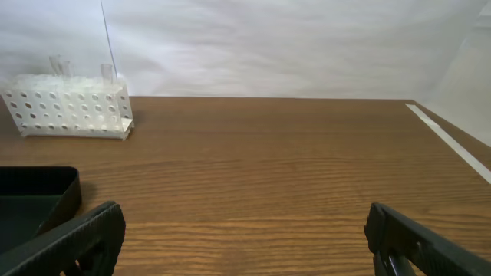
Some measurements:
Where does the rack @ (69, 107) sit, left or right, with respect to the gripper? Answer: Left.
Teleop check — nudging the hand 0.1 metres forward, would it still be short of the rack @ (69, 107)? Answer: Yes.
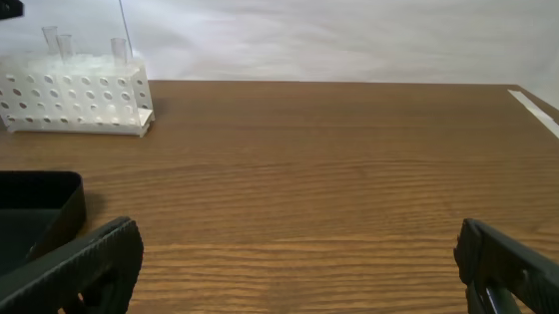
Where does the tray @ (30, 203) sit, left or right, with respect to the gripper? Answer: Left.
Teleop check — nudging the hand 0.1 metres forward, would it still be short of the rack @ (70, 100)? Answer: Yes.
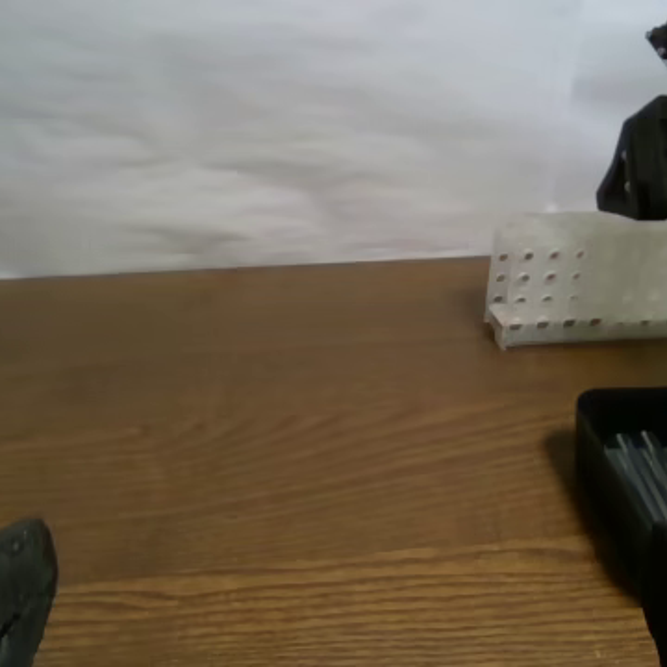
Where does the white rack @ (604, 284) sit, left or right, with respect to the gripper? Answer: Right.
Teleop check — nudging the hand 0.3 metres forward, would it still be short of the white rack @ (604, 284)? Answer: Yes.
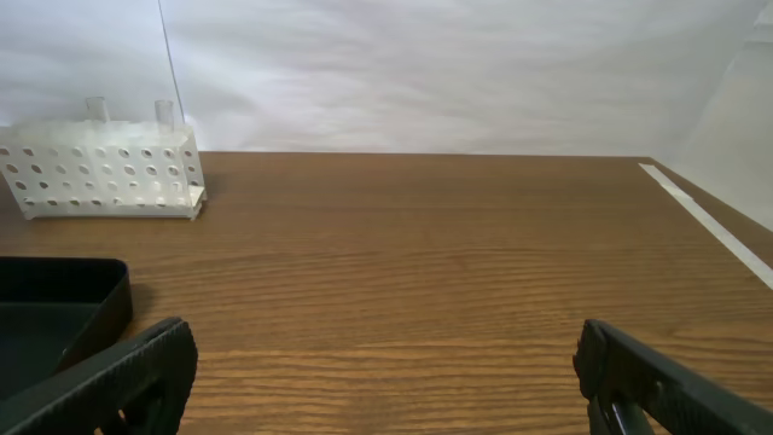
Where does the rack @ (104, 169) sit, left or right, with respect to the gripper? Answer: Left.
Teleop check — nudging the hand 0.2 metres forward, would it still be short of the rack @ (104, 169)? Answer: Yes.
